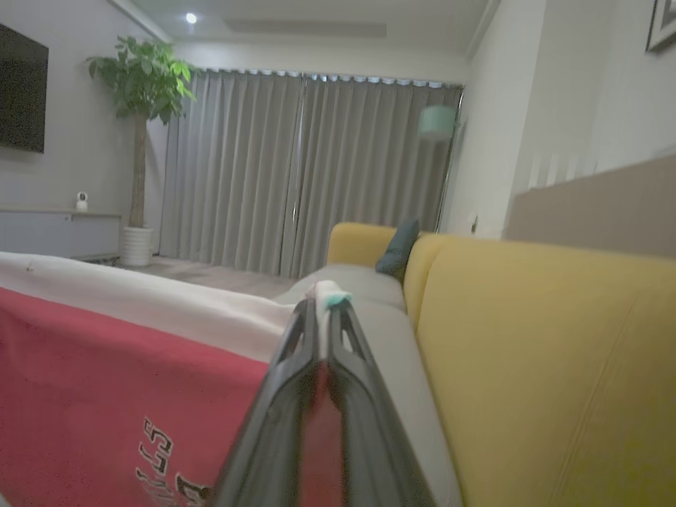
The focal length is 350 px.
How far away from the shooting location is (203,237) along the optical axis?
3926 mm

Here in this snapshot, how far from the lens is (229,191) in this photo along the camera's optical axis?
3853 millimetres

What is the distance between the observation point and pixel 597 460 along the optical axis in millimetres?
316

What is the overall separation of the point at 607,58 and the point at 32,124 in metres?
3.297

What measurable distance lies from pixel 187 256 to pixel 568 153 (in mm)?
3674

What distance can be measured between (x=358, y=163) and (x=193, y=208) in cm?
191.7

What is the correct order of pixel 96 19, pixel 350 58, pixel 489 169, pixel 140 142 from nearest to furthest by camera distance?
pixel 489 169
pixel 96 19
pixel 140 142
pixel 350 58

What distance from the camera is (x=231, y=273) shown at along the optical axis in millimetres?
3561

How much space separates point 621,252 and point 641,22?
1101 millimetres

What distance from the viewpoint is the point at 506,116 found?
1893 mm

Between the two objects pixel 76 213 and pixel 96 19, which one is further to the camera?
pixel 96 19

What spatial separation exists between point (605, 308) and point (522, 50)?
6.273 ft

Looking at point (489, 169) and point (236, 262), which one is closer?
point (489, 169)

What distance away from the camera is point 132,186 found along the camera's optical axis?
3341 millimetres

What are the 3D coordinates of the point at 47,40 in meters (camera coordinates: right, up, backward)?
(-2.040, 1.507, -2.357)

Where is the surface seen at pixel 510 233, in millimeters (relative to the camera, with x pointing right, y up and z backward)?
(746, 84, -1546)

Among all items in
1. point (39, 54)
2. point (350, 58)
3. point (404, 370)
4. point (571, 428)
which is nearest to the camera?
point (571, 428)

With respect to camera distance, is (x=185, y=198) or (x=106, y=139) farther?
(x=185, y=198)

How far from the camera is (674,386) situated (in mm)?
299

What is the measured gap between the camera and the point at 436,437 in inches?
22.15

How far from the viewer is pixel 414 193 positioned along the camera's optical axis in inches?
144.17

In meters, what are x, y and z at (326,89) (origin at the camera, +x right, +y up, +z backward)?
(-0.126, 1.678, -3.695)

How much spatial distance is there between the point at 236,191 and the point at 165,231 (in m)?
0.989
